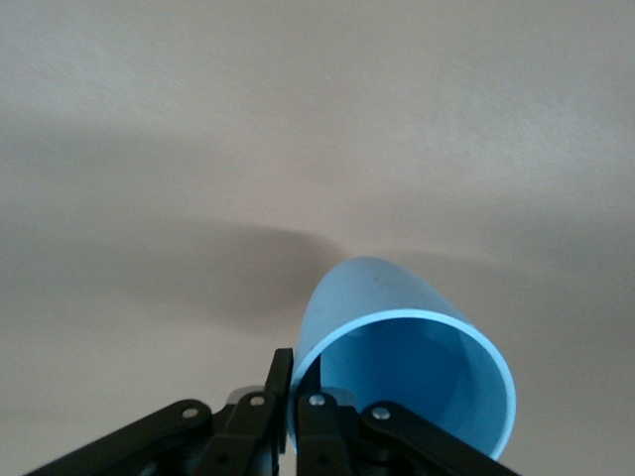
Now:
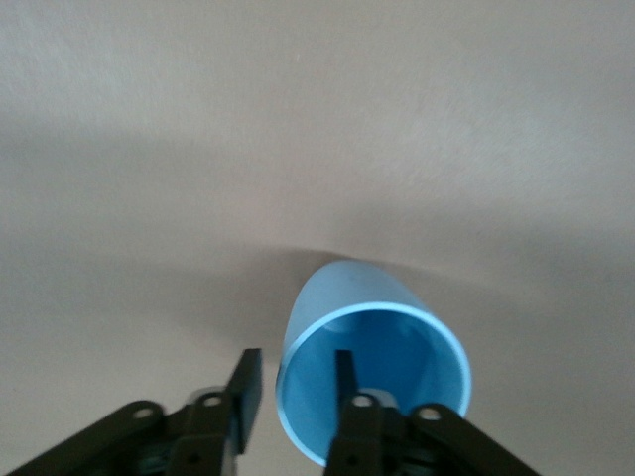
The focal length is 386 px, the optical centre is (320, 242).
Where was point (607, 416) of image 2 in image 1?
[599, 386]
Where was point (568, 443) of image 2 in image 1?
[563, 411]
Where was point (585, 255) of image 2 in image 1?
[580, 244]
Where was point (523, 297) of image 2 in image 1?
[524, 282]
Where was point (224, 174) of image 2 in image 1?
[263, 177]
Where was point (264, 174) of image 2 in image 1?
[297, 177]
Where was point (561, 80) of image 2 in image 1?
[558, 91]
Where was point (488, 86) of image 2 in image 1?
[493, 98]
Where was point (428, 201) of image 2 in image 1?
[440, 199]
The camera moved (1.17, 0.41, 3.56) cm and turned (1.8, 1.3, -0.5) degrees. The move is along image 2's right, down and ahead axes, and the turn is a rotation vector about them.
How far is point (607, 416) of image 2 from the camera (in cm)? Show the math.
Match in image 1: (599, 386)
Lens distortion: small
Without the rotation = (599, 386) rotated by (-1.8, -1.3, 0.5) degrees = (588, 400)
Disparity in x = 588 - 607 = -19 px
Pixels from centre = 588 - 320 = 268 px
Depth = (focal length * move right - pixels from centre * move ahead) / disparity = (386 * 1.17 - 268 * 3.56) / (-19) = (451.62 - 954.08) / (-19) = -502.46 / (-19) = 26.4 cm
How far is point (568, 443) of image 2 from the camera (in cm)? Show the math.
Match in image 1: (563, 411)
Lens distortion: small
Without the rotation = (563, 411) rotated by (-1.8, -1.3, 0.5) degrees = (553, 425)
Disparity in y = 425 - 443 = -18 px
Pixels from centre = 425 - 242 = 183 px
Depth = (focal length * move down - pixels from centre * move ahead) / disparity = (386 * 0.41 - 183 * 3.56) / (-18) = (158.26 - 651.48) / (-18) = -493.22 / (-18) = 27.4 cm
